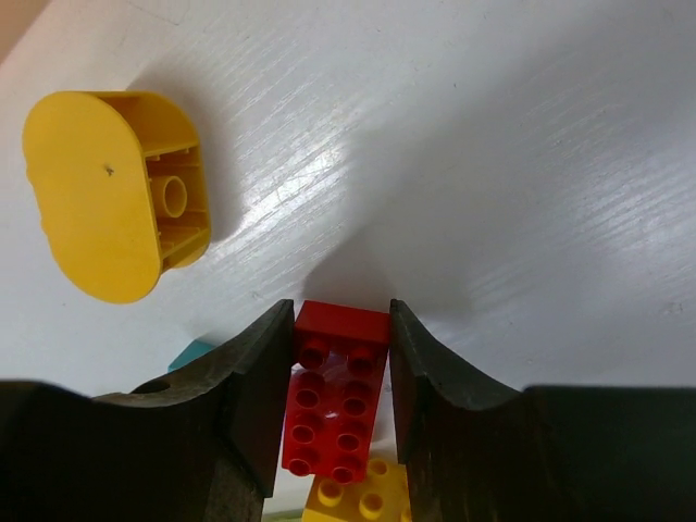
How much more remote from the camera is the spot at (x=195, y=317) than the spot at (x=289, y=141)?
31 mm
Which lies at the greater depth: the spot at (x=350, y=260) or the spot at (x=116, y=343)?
the spot at (x=116, y=343)
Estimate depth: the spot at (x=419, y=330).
113 mm
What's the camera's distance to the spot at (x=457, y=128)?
128 mm
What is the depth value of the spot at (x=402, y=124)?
130 mm
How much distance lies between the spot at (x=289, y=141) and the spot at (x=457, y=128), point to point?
53 mm
